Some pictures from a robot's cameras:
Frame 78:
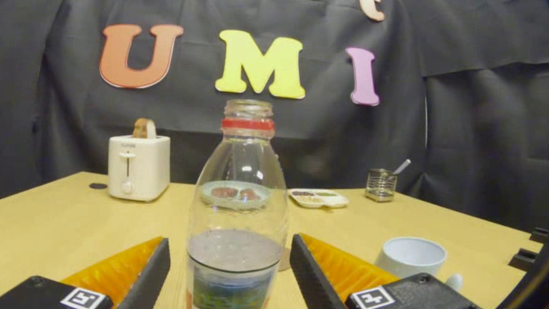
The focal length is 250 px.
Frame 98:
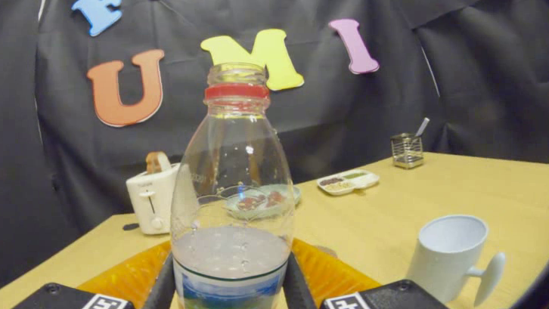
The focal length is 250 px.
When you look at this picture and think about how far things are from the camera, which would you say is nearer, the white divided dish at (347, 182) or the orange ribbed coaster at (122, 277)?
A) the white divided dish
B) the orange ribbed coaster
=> B) the orange ribbed coaster
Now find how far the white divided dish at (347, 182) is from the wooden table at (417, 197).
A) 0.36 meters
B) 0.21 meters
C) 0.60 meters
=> B) 0.21 meters
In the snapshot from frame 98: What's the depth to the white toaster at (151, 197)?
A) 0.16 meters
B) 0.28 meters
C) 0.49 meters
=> C) 0.49 meters
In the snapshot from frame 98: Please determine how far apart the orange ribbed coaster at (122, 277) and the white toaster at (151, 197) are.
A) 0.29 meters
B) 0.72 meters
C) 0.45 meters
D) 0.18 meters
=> C) 0.45 meters
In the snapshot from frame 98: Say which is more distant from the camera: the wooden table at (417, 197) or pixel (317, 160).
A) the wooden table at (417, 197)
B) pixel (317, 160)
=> B) pixel (317, 160)
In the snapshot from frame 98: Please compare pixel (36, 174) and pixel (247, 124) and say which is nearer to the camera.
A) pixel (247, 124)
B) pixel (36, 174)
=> A) pixel (247, 124)
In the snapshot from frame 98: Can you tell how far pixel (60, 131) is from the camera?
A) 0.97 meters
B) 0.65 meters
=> B) 0.65 meters
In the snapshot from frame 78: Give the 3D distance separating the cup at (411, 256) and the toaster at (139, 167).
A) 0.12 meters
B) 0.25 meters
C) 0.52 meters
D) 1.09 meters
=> C) 0.52 meters
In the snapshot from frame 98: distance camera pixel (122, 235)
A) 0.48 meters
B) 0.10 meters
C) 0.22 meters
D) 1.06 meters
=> A) 0.48 meters
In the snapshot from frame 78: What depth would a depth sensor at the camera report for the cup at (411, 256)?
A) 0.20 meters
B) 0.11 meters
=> A) 0.20 meters
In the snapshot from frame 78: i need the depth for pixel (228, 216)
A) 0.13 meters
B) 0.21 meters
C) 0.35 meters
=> A) 0.13 meters
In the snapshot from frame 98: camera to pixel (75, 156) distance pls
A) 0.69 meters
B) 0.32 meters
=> A) 0.69 meters
